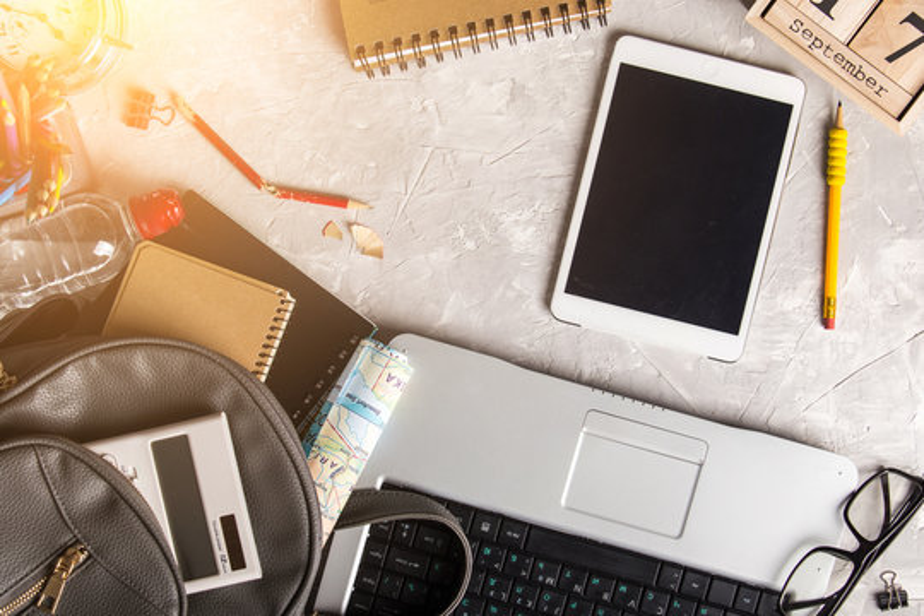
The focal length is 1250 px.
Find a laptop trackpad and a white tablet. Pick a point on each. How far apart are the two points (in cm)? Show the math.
Laptop trackpad: at (633, 474), depth: about 84.5 cm
White tablet: at (678, 197), depth: about 84.5 cm
Difference in the image plane: about 19.0 cm
Depth difference = 84.5 - 84.5 = 0.0 cm
Straight-line distance = sqrt(difference in the image plane^2 + depth difference^2) = sqrt(19.0^2 + 0.0^2) = 19.0 cm
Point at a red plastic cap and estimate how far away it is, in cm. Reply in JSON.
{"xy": [156, 213], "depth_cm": 82.9}
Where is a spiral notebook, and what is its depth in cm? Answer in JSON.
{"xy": [201, 307], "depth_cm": 83.3}
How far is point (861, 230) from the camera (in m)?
0.86
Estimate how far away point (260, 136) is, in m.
0.86
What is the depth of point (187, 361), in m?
0.78
